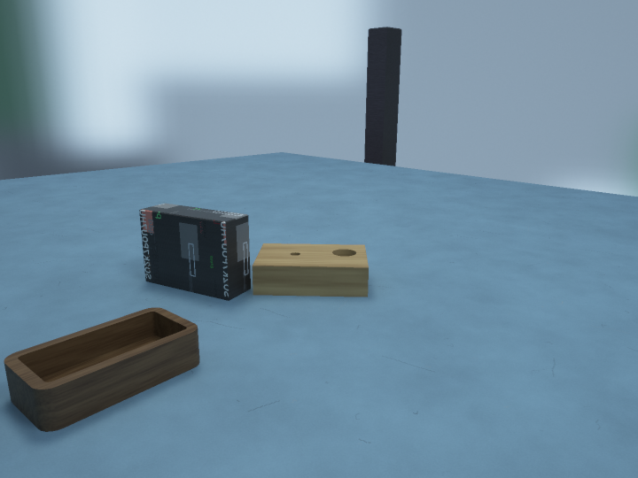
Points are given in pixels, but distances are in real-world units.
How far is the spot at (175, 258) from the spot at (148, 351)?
0.161 m
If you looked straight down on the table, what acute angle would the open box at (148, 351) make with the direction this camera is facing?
41°
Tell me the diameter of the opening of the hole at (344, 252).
0.022 m
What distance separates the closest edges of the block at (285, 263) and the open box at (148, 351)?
0.100 m
